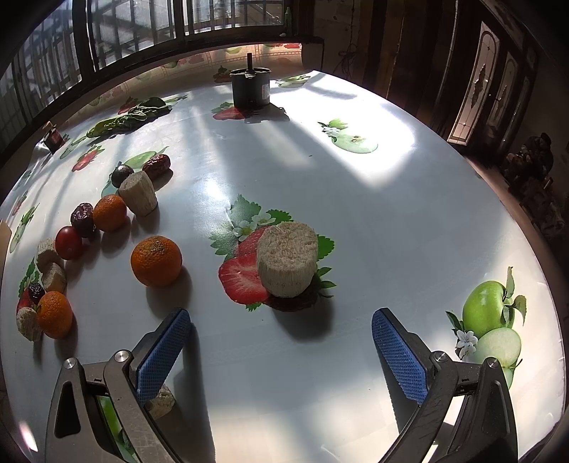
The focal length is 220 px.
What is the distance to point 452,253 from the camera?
132mm

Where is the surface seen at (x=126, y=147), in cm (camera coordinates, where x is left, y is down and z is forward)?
(22.1, -14.1, 23.2)

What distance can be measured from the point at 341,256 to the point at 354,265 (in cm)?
1.0

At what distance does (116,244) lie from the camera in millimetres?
140

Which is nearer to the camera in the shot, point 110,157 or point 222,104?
point 110,157

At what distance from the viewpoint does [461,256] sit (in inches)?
5.09

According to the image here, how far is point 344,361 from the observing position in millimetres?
99

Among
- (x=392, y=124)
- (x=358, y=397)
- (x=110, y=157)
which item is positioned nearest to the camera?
(x=358, y=397)

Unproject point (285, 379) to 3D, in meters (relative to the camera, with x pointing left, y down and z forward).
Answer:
(-0.002, 0.066, 0.094)

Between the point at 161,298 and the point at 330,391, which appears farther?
the point at 161,298

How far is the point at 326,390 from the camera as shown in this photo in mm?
90

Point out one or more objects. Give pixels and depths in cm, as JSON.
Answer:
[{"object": "orange", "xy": [157, 261], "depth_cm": 10.6}, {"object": "small beige chunk", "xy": [160, 402], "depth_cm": 7.5}, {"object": "dark can", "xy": [250, 88], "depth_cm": 25.1}]

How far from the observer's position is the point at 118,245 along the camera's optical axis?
0.139 metres

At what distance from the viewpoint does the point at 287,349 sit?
4.07 inches

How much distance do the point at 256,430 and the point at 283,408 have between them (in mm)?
18

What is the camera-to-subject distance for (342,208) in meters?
0.159

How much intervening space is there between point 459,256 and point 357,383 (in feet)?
0.411
